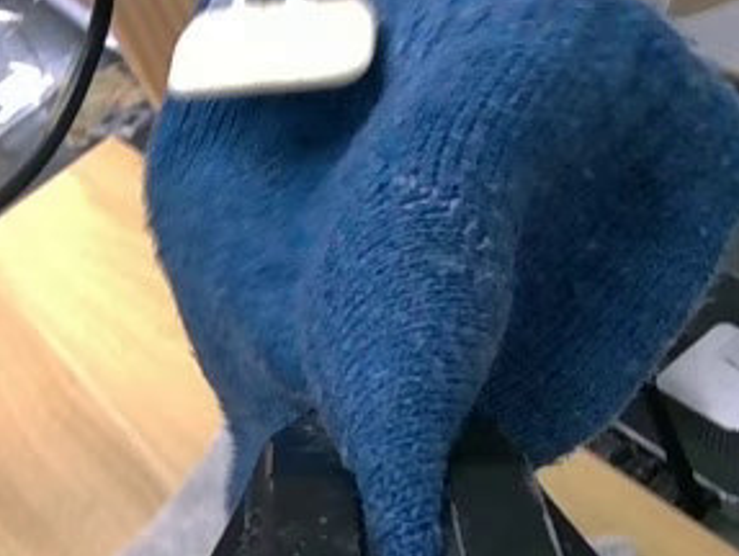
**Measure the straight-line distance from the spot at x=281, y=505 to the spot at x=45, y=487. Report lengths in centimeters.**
35.0 centimeters

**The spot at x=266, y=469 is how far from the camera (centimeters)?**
7.5 centimeters

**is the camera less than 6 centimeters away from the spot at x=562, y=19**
No

